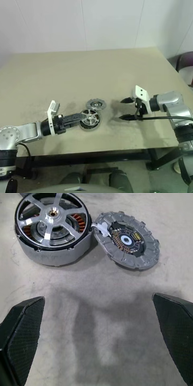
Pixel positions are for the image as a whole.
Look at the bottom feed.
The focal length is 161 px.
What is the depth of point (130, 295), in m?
0.179
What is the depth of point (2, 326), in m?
0.065
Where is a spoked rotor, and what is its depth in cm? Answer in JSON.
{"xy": [52, 224], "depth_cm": 17.8}
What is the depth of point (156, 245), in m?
0.207
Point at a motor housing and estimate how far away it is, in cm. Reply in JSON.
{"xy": [55, 254], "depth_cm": 16.8}
